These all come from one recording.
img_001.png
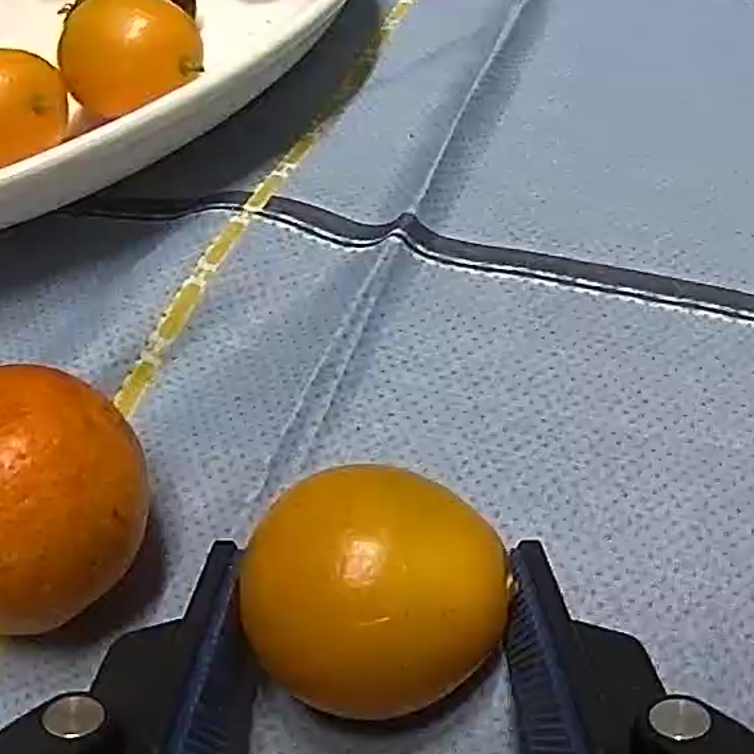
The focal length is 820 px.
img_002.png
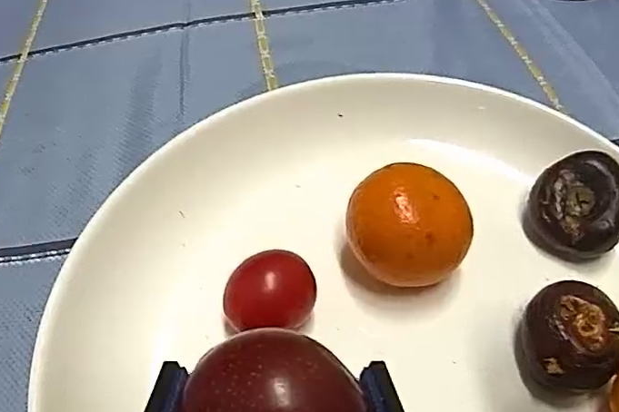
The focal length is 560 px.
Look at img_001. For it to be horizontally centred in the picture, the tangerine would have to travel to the right.
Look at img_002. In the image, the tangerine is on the right.
